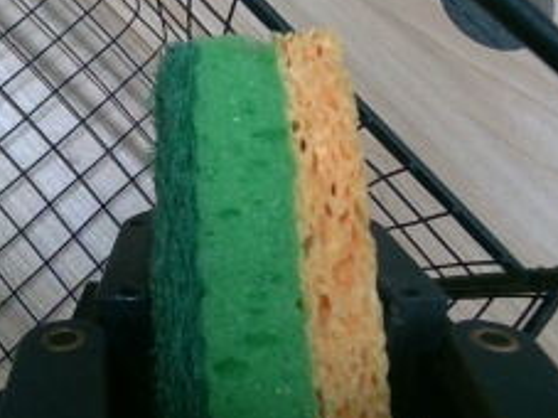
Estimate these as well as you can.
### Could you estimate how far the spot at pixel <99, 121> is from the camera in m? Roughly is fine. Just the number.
0.17

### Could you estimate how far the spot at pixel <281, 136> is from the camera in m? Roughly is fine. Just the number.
0.07

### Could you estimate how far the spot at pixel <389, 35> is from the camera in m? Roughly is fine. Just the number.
0.21

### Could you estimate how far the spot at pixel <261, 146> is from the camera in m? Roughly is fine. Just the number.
0.06

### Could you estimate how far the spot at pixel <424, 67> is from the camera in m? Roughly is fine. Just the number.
0.21

